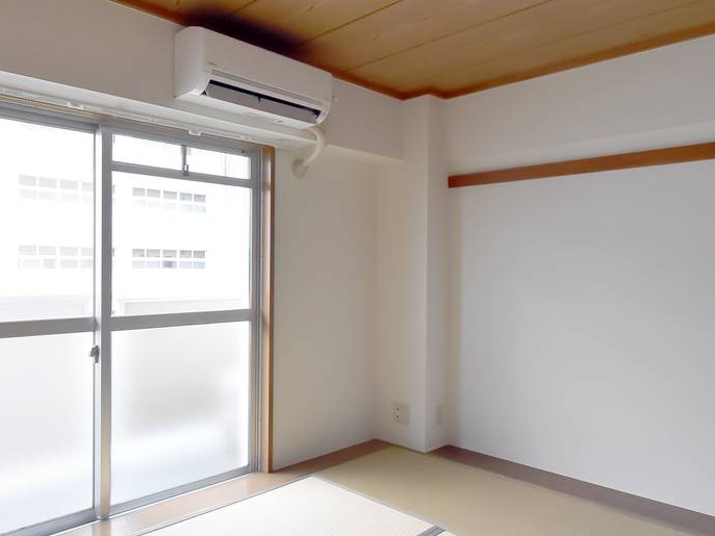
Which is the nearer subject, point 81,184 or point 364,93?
point 81,184

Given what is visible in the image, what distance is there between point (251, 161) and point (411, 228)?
1214 mm

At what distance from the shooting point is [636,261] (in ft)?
10.8

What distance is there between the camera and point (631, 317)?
3318 mm

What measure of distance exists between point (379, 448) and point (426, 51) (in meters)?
2.46

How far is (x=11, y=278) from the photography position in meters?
2.12

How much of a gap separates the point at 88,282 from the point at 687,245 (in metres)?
3.02

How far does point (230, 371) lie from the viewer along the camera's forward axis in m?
3.10

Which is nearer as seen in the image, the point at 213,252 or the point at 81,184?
the point at 81,184

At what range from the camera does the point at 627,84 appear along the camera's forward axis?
10.2 ft

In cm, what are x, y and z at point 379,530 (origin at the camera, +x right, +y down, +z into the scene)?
(8, 119, 253)

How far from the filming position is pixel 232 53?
237cm

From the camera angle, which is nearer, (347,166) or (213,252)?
(213,252)

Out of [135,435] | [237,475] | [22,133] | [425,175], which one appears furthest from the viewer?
[425,175]

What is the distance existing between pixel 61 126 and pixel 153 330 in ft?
3.55

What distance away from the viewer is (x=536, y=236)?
362 centimetres

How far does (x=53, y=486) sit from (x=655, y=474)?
10.1 ft

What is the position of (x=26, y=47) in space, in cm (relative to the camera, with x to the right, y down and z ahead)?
(-125, -84, 187)

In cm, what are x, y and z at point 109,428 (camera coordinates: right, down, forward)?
(-119, 77, 242)

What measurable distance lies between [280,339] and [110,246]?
1226mm

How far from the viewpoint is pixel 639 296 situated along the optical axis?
3293 millimetres

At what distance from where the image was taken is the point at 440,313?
3.86 m

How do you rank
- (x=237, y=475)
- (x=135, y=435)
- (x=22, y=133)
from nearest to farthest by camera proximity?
(x=22, y=133), (x=135, y=435), (x=237, y=475)
